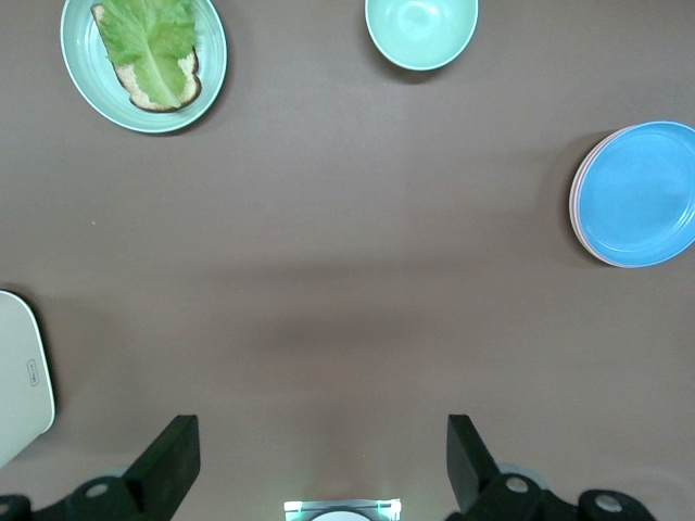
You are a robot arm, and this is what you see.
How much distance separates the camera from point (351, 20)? Approx. 53.9 cm
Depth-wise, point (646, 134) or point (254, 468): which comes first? Point (646, 134)
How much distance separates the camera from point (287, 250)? Approx. 60.2 cm
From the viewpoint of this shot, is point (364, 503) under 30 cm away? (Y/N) N
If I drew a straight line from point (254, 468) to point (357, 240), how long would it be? Approx. 41.2 cm
